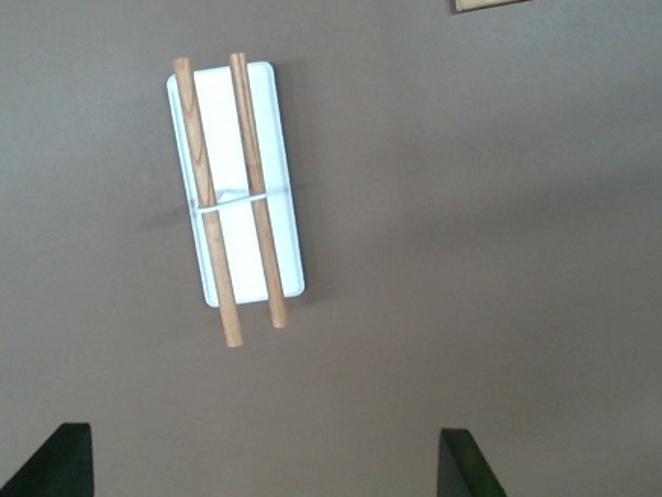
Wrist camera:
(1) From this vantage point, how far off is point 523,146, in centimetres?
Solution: That's 61.4 cm.
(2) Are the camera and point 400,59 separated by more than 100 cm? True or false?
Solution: False
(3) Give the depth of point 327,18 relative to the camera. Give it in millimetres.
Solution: It's roughly 572 mm from the lens.
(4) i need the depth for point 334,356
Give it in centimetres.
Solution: I'd say 64.6 cm.
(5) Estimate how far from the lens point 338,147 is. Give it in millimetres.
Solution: Somewhere near 599 mm.
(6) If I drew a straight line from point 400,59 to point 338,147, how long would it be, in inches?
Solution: I'd say 4.2 in.
